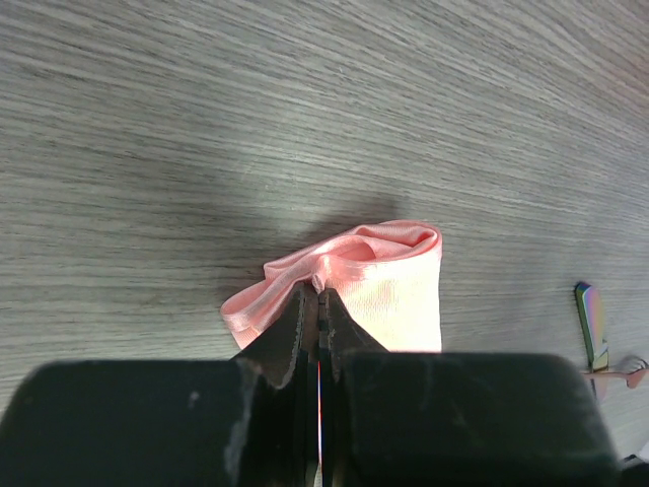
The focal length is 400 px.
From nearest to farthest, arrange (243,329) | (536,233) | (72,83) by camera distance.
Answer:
(72,83)
(243,329)
(536,233)

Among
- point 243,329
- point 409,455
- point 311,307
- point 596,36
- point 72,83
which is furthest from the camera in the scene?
point 596,36

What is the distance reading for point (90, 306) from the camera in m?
0.122

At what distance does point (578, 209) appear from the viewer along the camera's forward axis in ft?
0.746

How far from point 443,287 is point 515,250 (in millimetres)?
50

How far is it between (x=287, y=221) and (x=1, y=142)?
81 millimetres

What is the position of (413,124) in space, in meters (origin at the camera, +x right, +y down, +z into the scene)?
(0.033, -0.045, 0.148)

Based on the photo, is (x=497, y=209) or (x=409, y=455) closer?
(x=409, y=455)

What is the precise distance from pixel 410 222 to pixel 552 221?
0.110 m

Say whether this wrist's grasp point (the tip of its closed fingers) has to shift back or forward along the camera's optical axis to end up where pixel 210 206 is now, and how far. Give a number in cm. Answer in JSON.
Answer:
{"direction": "back", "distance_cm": 2.3}

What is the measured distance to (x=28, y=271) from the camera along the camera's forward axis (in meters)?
0.110

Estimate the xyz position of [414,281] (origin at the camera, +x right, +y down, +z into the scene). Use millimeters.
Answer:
(35, 14, 157)

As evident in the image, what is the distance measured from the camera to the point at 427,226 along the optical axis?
0.159 m

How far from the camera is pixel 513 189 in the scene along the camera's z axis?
0.193m

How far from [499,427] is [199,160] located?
10.9 cm

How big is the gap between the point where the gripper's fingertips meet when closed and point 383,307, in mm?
29

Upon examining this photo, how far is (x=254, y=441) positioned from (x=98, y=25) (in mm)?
102

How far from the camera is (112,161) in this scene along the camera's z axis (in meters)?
0.108

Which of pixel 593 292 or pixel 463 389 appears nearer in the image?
pixel 463 389

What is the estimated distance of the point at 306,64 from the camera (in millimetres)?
121

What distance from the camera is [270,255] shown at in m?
0.144

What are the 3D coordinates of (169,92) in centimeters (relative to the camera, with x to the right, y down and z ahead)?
(-4.2, -4.1, 10.7)

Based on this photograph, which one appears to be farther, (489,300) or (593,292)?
(593,292)

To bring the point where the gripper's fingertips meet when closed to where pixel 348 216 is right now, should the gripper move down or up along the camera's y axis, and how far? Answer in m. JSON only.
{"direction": "up", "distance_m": 0.029}

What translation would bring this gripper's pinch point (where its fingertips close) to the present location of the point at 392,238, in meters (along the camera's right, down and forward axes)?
(0.030, -0.021, 0.008)

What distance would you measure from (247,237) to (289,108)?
4.5 cm

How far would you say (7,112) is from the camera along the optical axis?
9.3 cm
